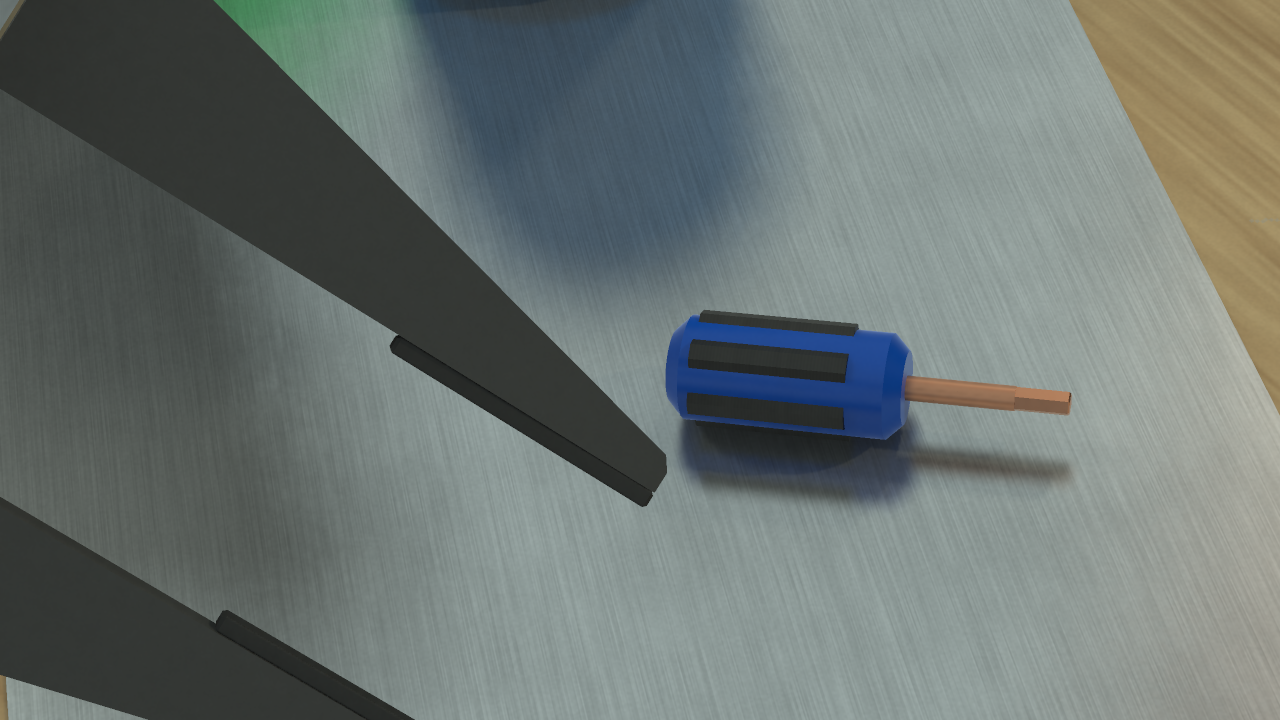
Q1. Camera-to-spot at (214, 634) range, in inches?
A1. 12.4

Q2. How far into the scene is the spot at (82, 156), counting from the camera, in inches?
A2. 21.3

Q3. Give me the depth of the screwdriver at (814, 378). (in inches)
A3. 17.7

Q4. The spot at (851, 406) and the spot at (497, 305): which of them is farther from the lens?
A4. spot at (851, 406)

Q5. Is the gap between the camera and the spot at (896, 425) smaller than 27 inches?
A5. yes

